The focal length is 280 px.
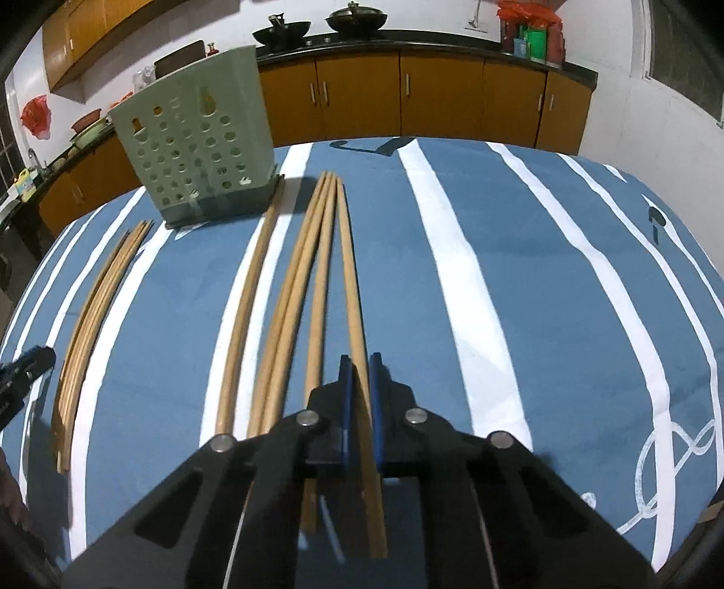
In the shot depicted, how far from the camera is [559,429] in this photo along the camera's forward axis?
0.098 m

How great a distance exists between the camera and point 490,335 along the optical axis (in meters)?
0.136

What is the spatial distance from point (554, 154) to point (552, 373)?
0.372 m

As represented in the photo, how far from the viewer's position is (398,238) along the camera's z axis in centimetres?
18.9

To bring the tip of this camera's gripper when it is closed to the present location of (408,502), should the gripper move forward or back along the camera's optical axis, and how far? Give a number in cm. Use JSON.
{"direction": "back", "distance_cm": 3.9}

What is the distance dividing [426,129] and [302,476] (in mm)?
1481

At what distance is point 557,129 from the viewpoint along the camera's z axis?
107.7 centimetres

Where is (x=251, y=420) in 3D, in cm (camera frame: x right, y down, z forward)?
(-5.0, 5.8, 11.3)

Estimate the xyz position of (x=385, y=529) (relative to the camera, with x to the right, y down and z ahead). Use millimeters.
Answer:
(10, 95, 83)

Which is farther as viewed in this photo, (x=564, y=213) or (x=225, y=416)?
(x=564, y=213)

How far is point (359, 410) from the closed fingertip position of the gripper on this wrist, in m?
0.021

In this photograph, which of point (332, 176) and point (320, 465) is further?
point (332, 176)

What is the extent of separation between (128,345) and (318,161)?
0.255 m

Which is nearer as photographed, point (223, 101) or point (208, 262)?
point (223, 101)

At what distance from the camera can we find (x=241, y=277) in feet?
0.576

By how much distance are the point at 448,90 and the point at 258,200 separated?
1306mm

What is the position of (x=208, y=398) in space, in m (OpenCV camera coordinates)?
(-0.079, 0.054, 0.123)

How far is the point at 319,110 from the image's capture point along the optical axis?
1.101 meters

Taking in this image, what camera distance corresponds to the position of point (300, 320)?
0.151m

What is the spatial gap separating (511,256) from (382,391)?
5.52 inches

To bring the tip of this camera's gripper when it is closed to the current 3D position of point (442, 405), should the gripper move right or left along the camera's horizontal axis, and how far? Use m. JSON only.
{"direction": "right", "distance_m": 0.037}

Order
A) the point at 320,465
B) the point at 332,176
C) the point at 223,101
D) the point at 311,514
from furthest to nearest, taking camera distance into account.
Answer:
the point at 332,176 → the point at 223,101 → the point at 311,514 → the point at 320,465

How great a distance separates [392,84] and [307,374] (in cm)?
135.2

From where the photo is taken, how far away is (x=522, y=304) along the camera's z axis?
0.147 meters

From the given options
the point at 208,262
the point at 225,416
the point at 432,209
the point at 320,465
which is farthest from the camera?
the point at 432,209

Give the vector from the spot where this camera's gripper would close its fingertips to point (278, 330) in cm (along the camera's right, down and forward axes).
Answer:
(-4.5, -1.8, 1.3)

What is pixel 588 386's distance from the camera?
109mm
